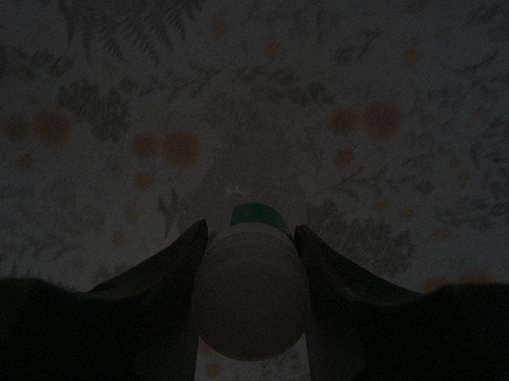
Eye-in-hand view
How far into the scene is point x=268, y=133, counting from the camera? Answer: about 33.4 cm
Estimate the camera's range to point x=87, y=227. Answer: about 36.4 cm
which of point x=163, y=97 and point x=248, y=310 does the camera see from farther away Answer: point x=163, y=97
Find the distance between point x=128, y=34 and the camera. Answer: about 32.3 cm
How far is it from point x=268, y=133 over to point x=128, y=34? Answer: about 17.8 cm
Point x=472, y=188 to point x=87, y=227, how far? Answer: about 43.3 cm
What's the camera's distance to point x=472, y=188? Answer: about 33.4 cm
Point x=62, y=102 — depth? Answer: about 33.9 cm
